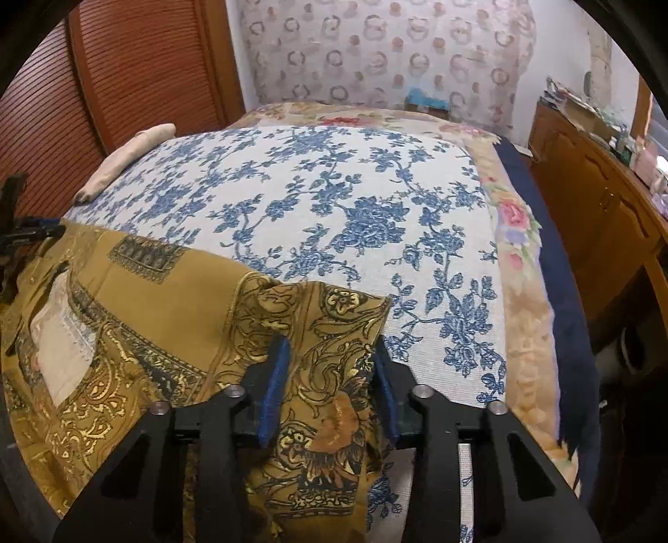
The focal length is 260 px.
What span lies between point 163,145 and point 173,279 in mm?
434

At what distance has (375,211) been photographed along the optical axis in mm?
198

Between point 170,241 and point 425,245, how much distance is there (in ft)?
0.69

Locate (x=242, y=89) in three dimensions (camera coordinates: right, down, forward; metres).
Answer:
(-0.762, -1.692, 1.769)

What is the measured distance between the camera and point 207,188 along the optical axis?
0.25 m

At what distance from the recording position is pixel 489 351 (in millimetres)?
118

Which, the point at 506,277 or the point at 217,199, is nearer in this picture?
the point at 217,199

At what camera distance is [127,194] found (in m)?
0.28

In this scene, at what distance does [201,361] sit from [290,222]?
0.12 m

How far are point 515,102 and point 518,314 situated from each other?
1.89 meters

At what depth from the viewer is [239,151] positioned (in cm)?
29.7

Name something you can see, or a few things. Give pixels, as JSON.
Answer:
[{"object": "cluttered wooden dresser", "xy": [606, 209]}]

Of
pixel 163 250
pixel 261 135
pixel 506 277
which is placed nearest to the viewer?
pixel 163 250

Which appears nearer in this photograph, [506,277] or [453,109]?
[506,277]

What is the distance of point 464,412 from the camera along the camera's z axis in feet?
0.22

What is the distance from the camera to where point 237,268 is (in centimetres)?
14.1

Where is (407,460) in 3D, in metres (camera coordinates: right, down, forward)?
(0.037, 0.084, 0.092)

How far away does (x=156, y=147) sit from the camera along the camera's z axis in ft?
1.30
